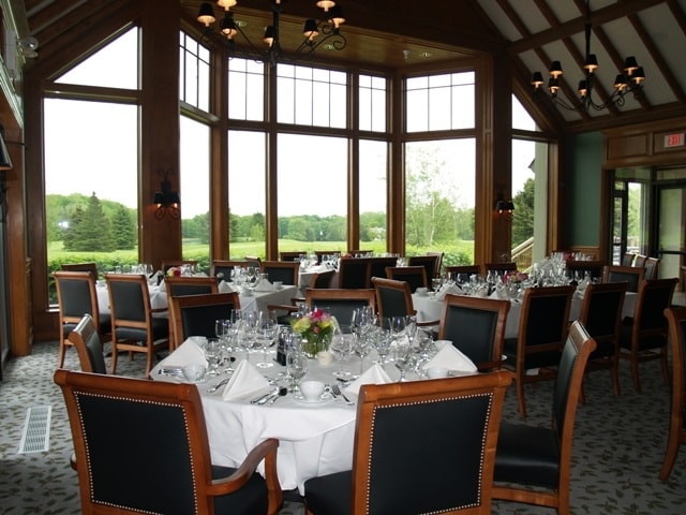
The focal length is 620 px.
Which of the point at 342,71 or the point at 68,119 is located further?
the point at 342,71

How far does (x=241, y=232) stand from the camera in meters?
10.8

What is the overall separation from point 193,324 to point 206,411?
1.56 meters

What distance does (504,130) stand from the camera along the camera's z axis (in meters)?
12.0

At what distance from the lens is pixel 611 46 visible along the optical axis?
1071 cm

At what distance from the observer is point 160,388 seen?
6.14 feet

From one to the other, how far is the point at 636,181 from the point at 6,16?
11073 millimetres

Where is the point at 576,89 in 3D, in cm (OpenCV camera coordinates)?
(460, -331, 1217)

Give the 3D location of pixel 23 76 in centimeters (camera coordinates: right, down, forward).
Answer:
(-392, -221, 756)

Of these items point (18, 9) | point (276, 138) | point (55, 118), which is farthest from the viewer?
point (276, 138)

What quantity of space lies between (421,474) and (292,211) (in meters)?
9.55

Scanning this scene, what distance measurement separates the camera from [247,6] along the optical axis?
30.2 feet

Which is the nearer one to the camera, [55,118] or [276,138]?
[55,118]

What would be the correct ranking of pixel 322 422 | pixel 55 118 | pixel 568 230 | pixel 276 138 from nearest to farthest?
pixel 322 422 → pixel 55 118 → pixel 276 138 → pixel 568 230

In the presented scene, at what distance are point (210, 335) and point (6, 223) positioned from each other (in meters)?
4.04

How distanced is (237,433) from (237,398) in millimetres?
137

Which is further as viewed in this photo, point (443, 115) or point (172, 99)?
point (443, 115)

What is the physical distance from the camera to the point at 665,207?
1148 cm

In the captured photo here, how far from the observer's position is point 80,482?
213 centimetres

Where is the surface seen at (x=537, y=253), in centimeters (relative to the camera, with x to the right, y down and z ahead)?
(423, -8, 1341)

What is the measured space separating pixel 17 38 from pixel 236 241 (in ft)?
17.5

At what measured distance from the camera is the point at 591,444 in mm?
4223

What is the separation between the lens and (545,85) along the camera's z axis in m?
12.7
